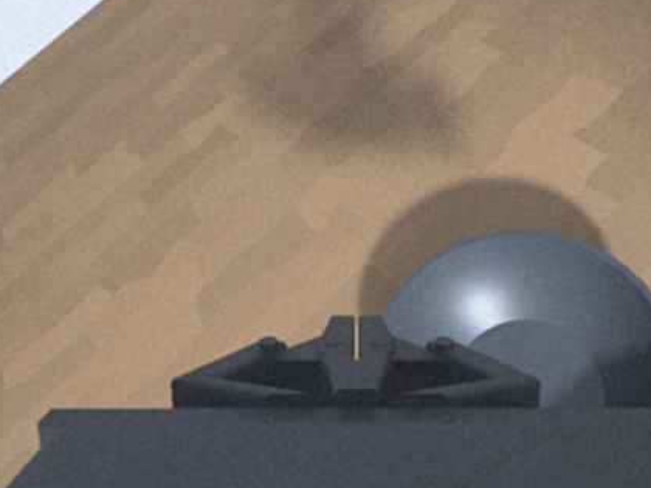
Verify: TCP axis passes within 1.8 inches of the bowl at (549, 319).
No.
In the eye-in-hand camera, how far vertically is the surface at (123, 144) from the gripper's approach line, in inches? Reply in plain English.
0.9 inches up in the wrist view.
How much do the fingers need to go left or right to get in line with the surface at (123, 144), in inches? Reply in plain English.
About 8.3 inches left.
